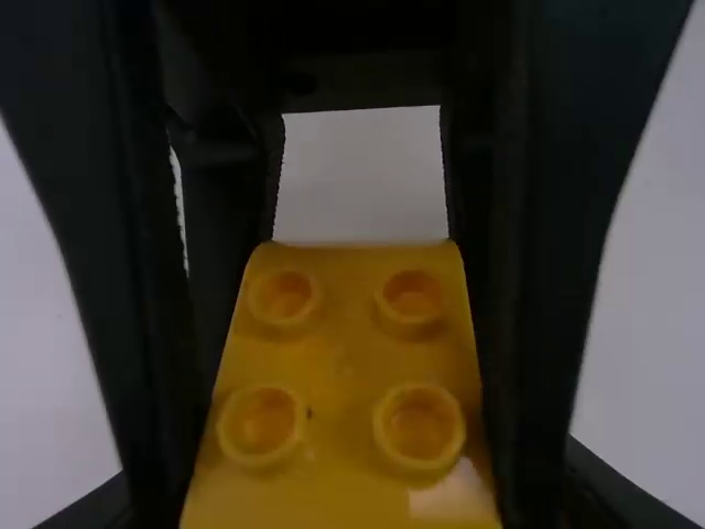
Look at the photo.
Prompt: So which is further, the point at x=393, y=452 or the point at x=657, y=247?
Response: The point at x=657, y=247.

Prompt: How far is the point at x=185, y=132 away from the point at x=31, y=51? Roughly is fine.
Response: ~5 cm.

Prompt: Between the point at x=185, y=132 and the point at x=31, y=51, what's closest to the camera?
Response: The point at x=31, y=51.

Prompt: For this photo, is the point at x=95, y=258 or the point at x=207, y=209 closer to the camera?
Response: The point at x=95, y=258.

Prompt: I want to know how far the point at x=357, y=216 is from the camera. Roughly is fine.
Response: ~15 cm.

